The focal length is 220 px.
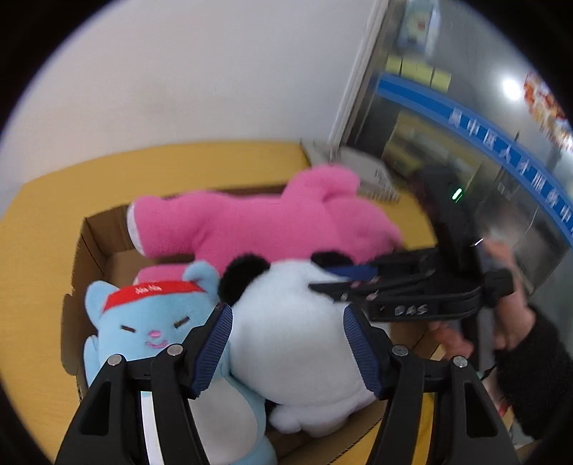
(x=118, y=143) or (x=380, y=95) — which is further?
(x=380, y=95)

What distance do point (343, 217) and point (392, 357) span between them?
0.721ft

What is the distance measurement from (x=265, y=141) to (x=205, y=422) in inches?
33.03

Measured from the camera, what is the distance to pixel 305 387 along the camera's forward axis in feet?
0.436

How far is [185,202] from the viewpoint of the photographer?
22.3cm

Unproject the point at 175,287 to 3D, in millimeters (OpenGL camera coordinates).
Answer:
(-80, -29, -142)

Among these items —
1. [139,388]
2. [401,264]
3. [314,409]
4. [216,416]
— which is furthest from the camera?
[401,264]

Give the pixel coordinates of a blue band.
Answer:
(466,125)

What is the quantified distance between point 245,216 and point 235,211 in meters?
0.013

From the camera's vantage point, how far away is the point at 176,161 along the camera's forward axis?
1.669ft

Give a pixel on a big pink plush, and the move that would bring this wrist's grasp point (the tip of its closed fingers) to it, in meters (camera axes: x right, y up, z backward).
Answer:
(258,222), offset (-0.030, 0.061, -0.105)

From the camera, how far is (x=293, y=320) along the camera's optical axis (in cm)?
14.7

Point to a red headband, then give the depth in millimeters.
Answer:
[153, 290], 130 millimeters

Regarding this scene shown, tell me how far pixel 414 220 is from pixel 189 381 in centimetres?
69.8

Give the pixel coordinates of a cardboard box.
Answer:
(86,243)

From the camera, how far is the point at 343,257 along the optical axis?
0.235 metres

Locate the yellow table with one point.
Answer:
(39, 229)

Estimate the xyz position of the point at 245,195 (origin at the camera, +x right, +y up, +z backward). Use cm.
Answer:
(-6.0, 7.4, -31.0)

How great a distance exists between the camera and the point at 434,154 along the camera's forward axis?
25.58 inches

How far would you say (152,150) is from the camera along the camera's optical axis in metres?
0.539

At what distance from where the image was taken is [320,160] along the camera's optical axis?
2.078 ft

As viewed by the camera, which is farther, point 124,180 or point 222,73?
point 222,73
